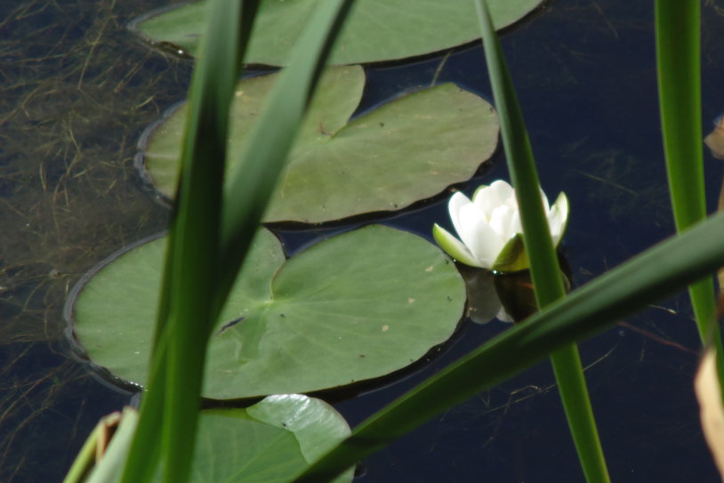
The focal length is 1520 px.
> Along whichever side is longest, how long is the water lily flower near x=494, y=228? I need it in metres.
0.084 metres.
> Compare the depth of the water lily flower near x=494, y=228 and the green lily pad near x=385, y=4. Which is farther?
The green lily pad.
